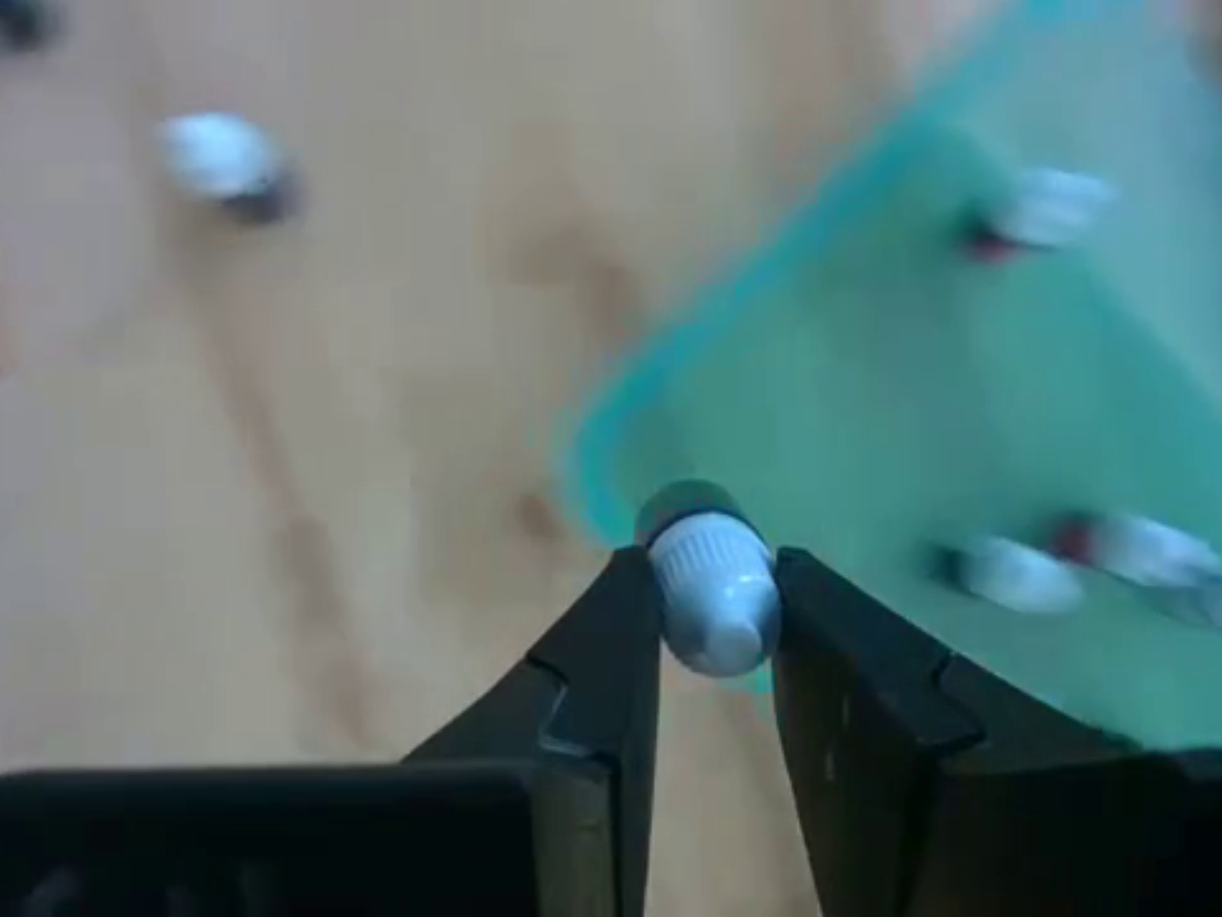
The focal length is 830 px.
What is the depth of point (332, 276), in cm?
24.3
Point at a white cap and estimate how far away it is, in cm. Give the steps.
Location: (709, 551)
Endpoints: (702, 513), (733, 673)
Size in pixels = √((733 − 702)² + (673 − 513)²) = 163 px
Actual size ≈ 2.1 cm
Distance from the camera = focal length × actual size ÷ size in pixels = 830 × 2.1 ÷ 163 = 10.7 cm
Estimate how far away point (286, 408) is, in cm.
24.1
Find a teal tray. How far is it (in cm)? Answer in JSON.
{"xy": [1195, 373], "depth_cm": 27.2}
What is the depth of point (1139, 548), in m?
0.23
